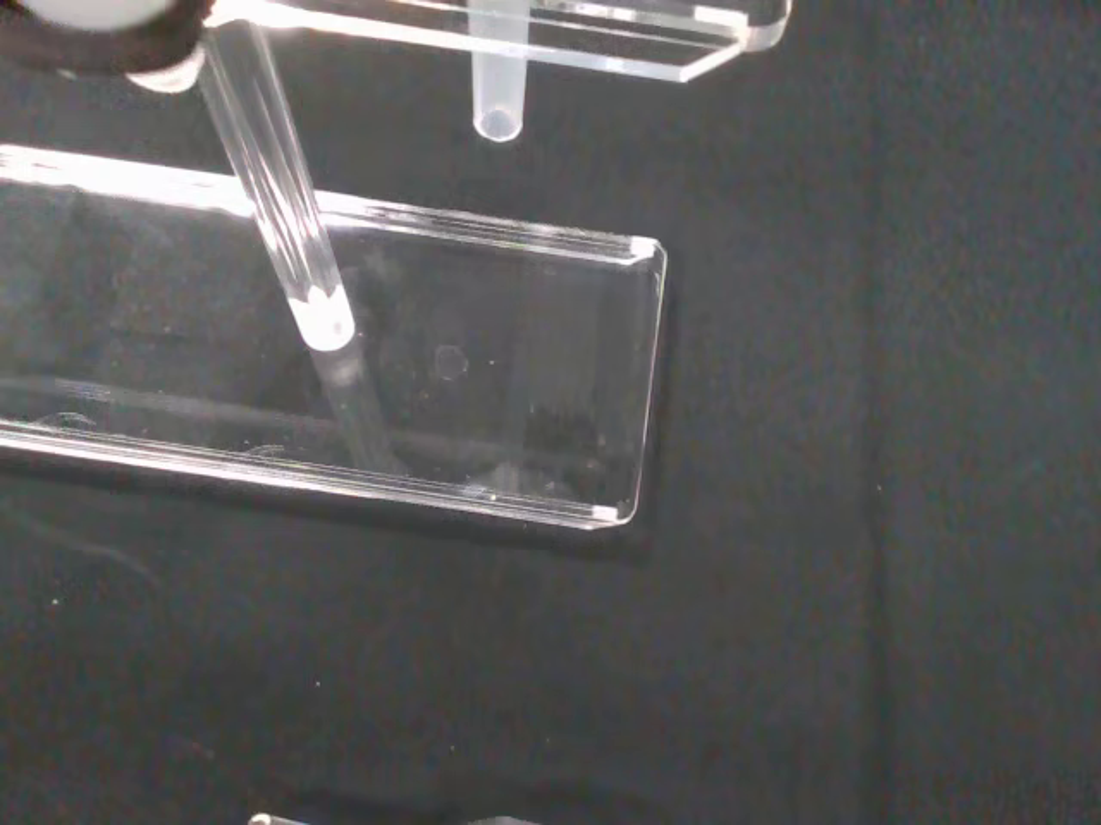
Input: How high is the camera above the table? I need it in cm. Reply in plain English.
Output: The camera is at 29.1 cm.
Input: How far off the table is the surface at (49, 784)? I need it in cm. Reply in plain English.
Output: Its height is 0.0 cm.
